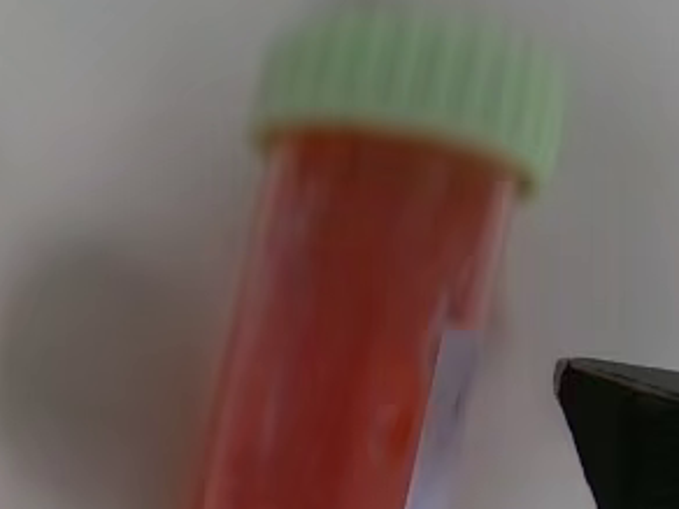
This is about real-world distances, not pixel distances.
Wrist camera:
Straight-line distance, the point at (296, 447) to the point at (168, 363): 25 mm.
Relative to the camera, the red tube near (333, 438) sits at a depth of 97 mm.
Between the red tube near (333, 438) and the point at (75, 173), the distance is 48 mm.
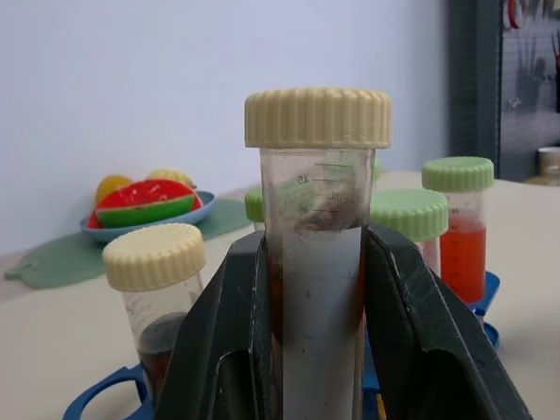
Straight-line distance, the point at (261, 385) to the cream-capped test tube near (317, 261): 29 mm.
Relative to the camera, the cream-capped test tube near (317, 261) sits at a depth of 82 mm.
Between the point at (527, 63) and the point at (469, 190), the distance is 1193 mm.
